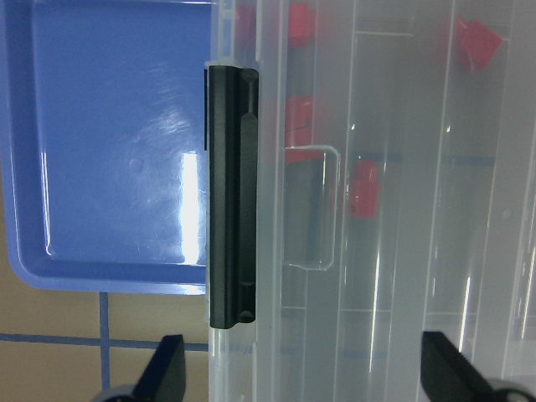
**how much to nudge the hand left or right for the red block at (x=363, y=188)
(in millimeters) A rough figure will do.**
right by 85mm

**Would moving the gripper 200mm in its pointing direction leave it still before the red block at (x=363, y=188)? True or false?**
true

